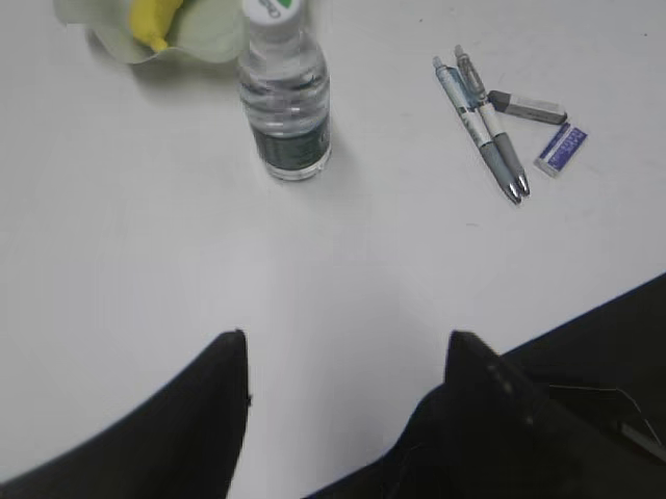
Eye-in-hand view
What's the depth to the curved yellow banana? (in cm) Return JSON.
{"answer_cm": 41.7}
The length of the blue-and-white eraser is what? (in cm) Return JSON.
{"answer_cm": 4.4}
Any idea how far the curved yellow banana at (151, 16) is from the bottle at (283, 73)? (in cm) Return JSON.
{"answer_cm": 19.8}
